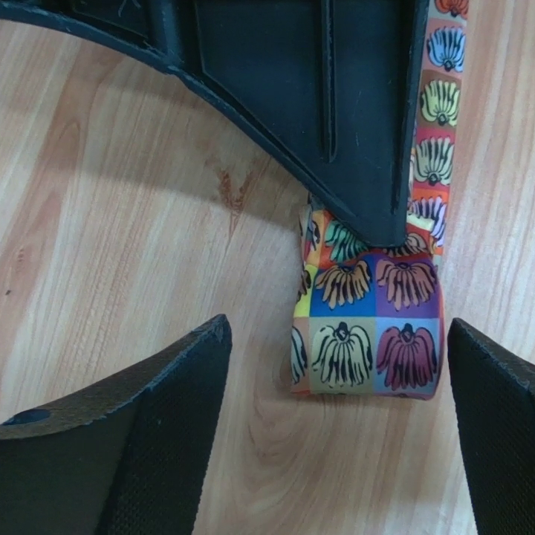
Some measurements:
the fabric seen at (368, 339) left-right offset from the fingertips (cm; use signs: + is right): 0.8
